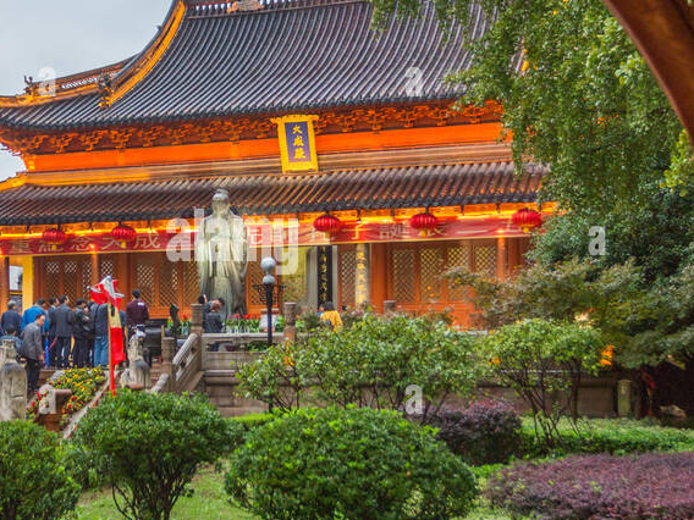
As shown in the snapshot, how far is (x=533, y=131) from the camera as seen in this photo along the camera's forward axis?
10.6m

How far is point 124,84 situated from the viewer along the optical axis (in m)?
28.4

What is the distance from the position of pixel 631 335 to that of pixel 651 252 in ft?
7.76

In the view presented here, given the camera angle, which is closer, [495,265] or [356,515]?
[356,515]

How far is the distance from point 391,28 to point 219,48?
545 centimetres

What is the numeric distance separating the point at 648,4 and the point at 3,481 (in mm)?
6575

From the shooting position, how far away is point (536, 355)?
1229cm

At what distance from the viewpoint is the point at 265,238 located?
24.2 meters

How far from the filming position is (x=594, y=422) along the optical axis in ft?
47.9

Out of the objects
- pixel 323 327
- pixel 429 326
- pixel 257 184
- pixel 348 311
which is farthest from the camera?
pixel 257 184

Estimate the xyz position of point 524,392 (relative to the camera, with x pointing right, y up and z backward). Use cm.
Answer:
(242, -185, -1346)

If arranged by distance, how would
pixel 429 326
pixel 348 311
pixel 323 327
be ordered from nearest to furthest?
1. pixel 429 326
2. pixel 323 327
3. pixel 348 311

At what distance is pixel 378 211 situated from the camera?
23314 millimetres

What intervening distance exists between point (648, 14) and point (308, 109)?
23.0 metres

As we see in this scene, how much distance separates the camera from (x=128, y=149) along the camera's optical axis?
89.4ft

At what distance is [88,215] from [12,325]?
26.2 ft

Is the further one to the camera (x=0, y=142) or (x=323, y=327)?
(x=0, y=142)

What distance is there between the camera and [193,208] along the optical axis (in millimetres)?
24613

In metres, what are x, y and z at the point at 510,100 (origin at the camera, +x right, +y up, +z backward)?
(1.76, 1.75, -10.83)

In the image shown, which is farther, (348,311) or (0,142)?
(0,142)

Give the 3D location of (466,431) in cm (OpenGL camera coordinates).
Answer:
(151, -222, -1242)

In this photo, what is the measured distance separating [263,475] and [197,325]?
12.0 m

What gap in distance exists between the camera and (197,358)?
57.1ft
